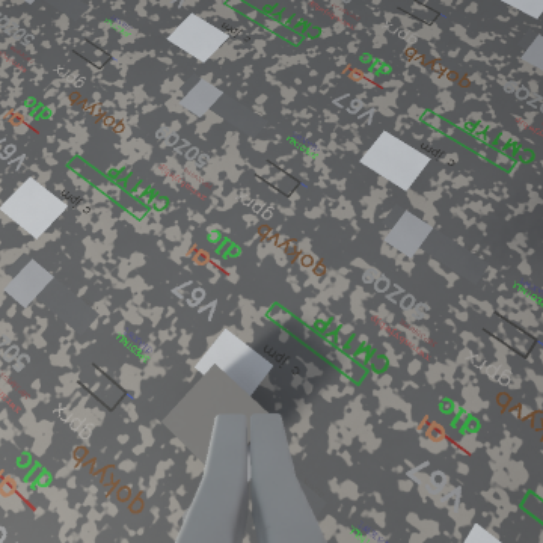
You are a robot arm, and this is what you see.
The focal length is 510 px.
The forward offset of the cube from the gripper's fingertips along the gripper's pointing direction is three inches.
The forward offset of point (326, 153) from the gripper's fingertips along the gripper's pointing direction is eight inches.
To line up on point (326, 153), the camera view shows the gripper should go up.
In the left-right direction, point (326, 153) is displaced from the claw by two inches to the right.
